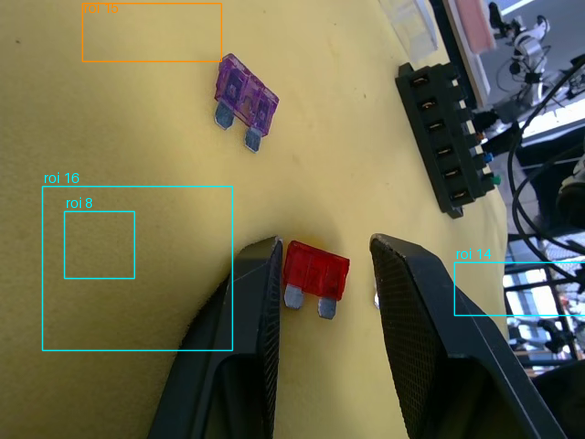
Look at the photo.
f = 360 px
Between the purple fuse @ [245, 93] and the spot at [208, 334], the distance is 6.3 centimeters.
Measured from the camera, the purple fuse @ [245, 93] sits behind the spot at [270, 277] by 2.3 centimeters.
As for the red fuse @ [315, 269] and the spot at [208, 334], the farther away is the red fuse @ [315, 269].
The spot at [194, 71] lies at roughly 9.2 centimeters from the camera.
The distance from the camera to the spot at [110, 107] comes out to 7.2 centimeters.
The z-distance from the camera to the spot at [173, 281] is 7.2 centimeters.
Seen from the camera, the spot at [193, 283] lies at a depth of 7.5 centimeters.
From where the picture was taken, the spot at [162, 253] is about 7.2 centimeters away.
